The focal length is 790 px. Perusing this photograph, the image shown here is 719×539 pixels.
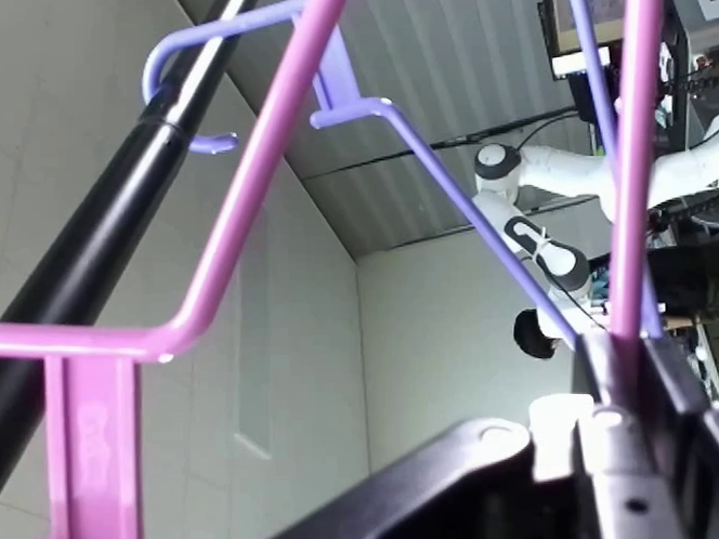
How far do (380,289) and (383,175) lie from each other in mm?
970

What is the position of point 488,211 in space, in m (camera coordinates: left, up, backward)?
(-0.343, 0.154, -2.084)

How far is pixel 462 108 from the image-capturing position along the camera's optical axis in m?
4.688

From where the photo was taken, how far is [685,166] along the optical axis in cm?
201.5

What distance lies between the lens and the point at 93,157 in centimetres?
295.3

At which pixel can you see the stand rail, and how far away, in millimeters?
[99, 236], 265 millimeters

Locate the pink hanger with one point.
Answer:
(240,206)

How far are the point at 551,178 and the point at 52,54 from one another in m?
1.751

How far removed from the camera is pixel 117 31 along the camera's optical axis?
3.307 metres

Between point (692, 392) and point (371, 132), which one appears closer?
point (692, 392)

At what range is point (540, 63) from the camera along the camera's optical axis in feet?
14.325

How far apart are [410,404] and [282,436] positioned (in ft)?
4.622

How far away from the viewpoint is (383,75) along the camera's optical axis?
451.2cm

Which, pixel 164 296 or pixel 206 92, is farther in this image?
pixel 164 296

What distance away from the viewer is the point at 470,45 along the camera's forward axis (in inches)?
169.48

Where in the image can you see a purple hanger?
[338, 73]

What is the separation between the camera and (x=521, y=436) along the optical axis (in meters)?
0.118

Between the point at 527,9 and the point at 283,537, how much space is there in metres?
4.284

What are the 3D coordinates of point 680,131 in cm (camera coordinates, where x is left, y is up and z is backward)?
(-105.7, 46.0, -251.7)
